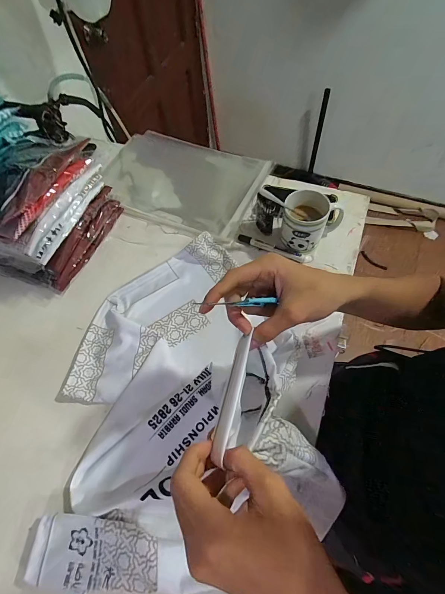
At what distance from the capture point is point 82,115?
28.13 inches

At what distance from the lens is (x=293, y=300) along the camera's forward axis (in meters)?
0.27

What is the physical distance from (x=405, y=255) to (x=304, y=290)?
1669 mm

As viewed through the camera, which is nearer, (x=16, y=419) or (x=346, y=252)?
(x=16, y=419)

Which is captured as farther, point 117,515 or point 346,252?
point 346,252

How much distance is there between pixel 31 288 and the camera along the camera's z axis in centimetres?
58.2

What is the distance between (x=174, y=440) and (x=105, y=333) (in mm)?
227

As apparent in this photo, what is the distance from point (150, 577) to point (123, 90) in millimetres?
2022

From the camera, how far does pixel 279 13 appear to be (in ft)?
2.84

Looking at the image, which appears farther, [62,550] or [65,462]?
[65,462]

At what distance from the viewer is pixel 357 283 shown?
303 mm

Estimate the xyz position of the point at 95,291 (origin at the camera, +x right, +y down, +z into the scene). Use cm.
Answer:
(-25.3, -1.2, 57.6)

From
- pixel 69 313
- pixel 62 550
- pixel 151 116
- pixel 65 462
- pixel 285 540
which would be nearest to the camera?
pixel 285 540

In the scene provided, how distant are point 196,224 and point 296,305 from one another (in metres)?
0.41

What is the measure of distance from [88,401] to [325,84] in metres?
1.64

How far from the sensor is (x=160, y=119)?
1.75 m

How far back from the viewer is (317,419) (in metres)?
0.45

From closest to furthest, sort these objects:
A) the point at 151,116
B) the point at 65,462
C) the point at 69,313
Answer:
1. the point at 65,462
2. the point at 69,313
3. the point at 151,116

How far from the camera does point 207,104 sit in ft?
5.32

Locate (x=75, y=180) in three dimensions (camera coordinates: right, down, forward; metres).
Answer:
(-0.269, -0.213, 0.530)

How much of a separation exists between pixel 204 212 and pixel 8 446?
53.0 cm

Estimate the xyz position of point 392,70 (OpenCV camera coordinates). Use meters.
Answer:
(0.651, -0.867, 1.109)

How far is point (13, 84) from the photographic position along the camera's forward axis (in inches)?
28.46
